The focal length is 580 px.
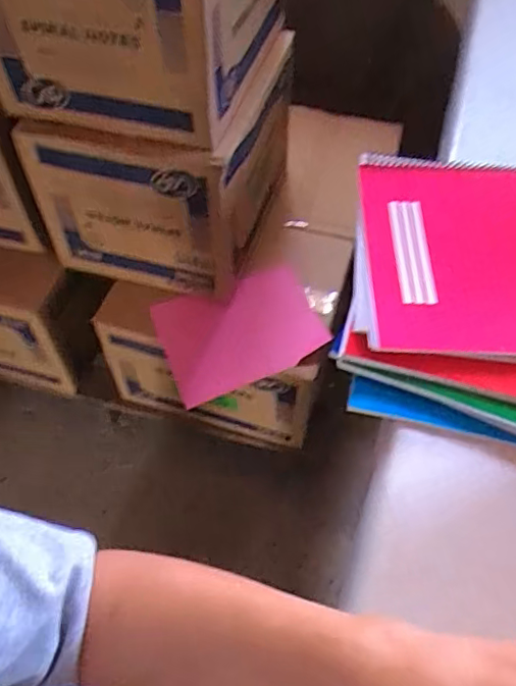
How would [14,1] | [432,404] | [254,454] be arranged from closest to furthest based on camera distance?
[432,404], [14,1], [254,454]

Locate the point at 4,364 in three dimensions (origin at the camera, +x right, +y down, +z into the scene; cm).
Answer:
(-52.1, 4.4, 119.3)

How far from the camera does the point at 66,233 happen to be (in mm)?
992

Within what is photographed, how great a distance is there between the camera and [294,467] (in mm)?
1308

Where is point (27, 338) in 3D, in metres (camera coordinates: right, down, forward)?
(-0.431, -0.008, 1.082)

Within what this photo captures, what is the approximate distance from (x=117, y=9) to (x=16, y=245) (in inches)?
20.28

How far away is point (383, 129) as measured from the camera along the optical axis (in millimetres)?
1283

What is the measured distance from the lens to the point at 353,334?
0.466m

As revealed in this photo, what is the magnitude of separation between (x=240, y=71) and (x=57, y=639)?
0.802 metres

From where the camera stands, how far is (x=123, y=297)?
1055 millimetres

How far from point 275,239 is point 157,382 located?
1.192 feet

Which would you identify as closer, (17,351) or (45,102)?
(45,102)

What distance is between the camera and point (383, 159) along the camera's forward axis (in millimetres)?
547

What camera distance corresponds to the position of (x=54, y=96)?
2.677ft

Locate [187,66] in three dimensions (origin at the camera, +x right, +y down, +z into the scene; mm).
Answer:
(-87, -339, 711)

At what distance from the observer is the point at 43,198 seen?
0.940 meters

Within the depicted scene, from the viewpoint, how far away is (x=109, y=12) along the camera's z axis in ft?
2.261

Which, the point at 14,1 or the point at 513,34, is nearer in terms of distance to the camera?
the point at 14,1

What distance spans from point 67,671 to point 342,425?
1007 mm

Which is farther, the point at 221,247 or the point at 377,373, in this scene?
the point at 221,247

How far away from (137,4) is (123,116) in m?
0.183

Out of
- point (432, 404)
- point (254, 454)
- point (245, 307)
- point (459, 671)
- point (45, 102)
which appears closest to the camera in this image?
point (459, 671)

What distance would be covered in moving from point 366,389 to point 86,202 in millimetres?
639
